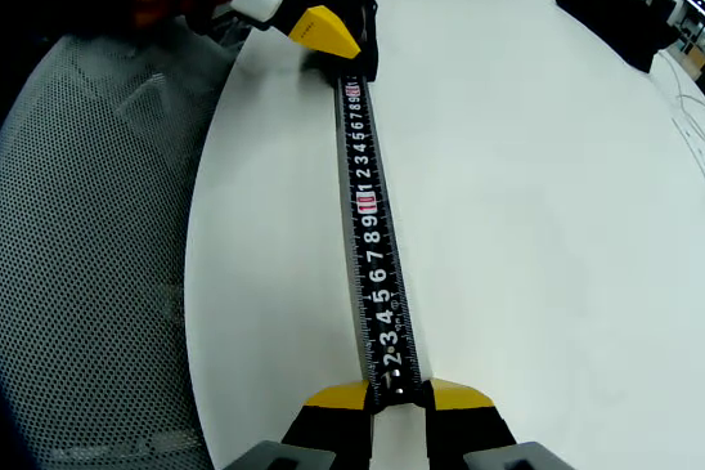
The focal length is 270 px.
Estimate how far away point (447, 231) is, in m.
0.148
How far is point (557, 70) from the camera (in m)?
0.201
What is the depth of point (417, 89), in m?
0.184
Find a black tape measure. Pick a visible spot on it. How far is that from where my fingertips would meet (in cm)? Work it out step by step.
Where the fingertips would meet: pixel (399, 378), depth ≈ 12.5 cm
Black tape measure: pixel (378, 296), depth ≈ 12.6 cm
Ahead = object depth − fingertip depth = 12.6 − 12.5 = 0.1 cm
Right of the fingertips ≈ -1.0 cm
Down from the fingertips ≈ -4.2 cm
Distance = √(ahead² + right² + down²) = √(0.1² + (-1.0)² + (-4.2)²) = 4.3 cm
